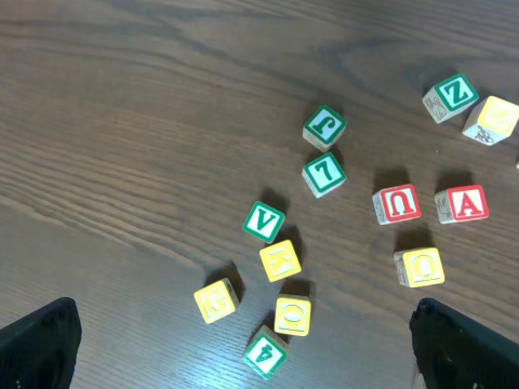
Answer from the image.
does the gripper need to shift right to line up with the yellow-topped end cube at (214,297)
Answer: No
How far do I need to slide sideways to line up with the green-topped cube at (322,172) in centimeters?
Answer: Right: 7.4 cm
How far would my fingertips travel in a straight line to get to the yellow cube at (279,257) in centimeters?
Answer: 22.5 cm
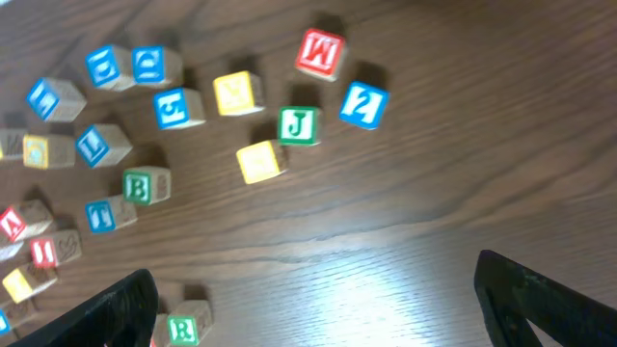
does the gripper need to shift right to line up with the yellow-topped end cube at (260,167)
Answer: No
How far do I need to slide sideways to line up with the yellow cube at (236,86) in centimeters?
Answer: Left: 5.8 cm
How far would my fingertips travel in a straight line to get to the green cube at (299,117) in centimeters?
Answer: 17.3 cm
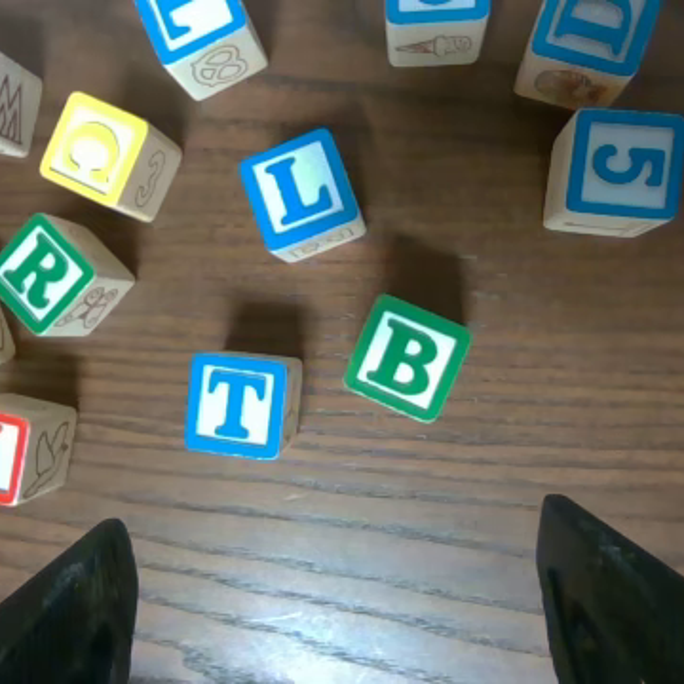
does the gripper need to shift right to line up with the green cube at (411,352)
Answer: Yes
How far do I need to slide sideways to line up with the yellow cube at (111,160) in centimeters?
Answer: Left: 6.7 cm
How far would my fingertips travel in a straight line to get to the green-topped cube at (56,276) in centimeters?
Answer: 14.4 cm
